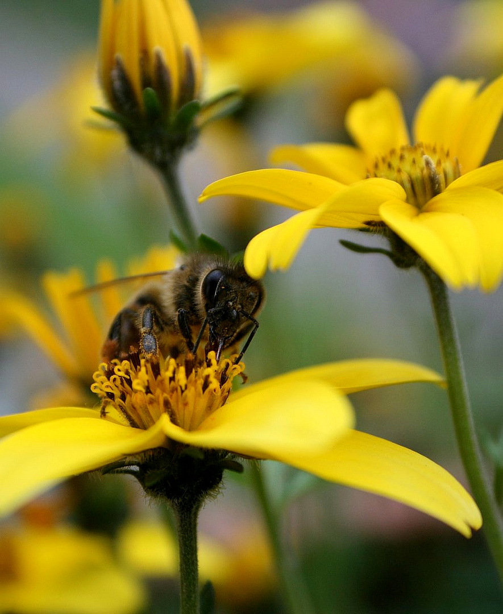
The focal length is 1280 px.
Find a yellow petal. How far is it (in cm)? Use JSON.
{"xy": [393, 477], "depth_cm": 6.7}
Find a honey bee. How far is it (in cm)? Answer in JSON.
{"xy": [190, 311], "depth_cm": 8.4}
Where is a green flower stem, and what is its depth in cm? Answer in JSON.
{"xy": [178, 206], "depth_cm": 9.0}
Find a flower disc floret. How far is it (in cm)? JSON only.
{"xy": [164, 389], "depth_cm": 7.7}
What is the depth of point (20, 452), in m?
0.066
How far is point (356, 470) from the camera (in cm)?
6.7
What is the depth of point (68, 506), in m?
0.111
